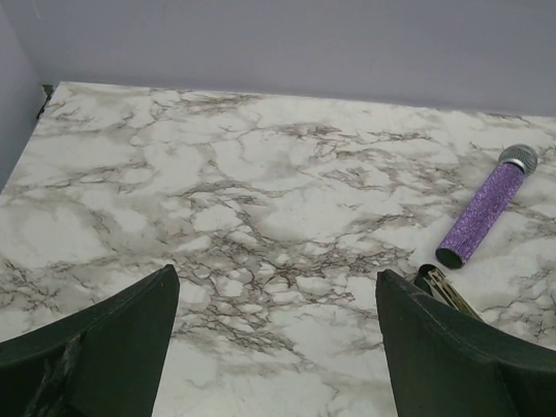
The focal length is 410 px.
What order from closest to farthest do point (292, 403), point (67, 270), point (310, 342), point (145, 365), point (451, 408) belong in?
point (451, 408) → point (145, 365) → point (292, 403) → point (310, 342) → point (67, 270)

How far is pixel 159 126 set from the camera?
60.1 cm

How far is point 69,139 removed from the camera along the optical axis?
1.877 ft

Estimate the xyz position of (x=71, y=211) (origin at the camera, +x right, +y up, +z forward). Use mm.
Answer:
(-250, -4, 499)

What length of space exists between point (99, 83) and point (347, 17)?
395 mm

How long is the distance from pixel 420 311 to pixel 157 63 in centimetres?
63.2

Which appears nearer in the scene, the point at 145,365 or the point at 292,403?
the point at 145,365

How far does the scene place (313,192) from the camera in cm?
54.2

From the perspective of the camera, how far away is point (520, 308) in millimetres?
453

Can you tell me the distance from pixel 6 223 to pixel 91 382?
0.48 metres

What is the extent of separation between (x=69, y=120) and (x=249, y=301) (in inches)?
15.24

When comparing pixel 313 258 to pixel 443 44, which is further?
pixel 443 44

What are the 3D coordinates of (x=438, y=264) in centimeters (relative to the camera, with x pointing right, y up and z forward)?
(19.6, -6.9, 48.3)

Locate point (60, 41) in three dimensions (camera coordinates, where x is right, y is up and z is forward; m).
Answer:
(-0.319, 0.244, 0.613)

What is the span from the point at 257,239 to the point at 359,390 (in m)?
0.20

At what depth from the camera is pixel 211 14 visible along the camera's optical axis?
0.58m

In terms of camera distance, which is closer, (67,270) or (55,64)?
(67,270)

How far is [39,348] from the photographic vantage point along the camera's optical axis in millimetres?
78

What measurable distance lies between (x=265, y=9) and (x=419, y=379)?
1.881 ft

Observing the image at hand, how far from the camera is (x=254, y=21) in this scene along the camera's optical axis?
0.58 meters

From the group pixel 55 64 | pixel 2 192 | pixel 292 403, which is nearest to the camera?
pixel 292 403

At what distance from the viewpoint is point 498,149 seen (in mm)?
621

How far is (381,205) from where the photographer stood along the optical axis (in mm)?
535
